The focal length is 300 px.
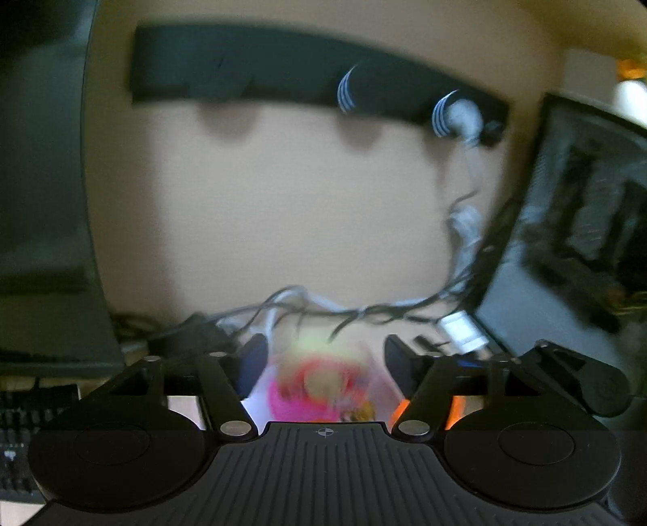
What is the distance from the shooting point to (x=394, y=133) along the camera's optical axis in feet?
1.129

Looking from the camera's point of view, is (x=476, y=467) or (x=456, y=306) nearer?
(x=476, y=467)

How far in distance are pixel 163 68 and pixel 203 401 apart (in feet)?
0.926

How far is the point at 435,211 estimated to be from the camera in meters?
0.435

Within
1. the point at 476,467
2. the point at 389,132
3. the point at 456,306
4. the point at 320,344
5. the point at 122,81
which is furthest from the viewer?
the point at 456,306

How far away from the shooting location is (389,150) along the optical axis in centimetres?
35.5

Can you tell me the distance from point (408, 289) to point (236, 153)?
0.348 m

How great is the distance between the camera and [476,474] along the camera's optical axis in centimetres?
4.2

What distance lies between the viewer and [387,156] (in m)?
0.359

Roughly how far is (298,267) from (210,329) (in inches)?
5.50

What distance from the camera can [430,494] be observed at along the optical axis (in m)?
0.040

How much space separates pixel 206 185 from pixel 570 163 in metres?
0.460

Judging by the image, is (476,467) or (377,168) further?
(377,168)

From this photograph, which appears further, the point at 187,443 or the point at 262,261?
the point at 262,261

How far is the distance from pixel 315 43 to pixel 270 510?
332 millimetres

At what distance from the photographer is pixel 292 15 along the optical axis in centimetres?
22.6

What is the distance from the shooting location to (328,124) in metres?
0.313

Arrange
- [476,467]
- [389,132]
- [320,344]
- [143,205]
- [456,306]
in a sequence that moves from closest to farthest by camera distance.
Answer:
1. [476,467]
2. [143,205]
3. [389,132]
4. [320,344]
5. [456,306]

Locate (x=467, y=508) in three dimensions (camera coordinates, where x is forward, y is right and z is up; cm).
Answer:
(3.4, 2.4, -4.1)

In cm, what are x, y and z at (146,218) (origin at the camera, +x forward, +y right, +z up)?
(29.3, -19.5, 5.3)

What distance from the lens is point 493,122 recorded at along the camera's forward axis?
0.360 m

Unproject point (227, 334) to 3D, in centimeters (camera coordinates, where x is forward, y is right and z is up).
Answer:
(36.6, -12.2, -8.6)

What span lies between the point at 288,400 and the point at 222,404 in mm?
253
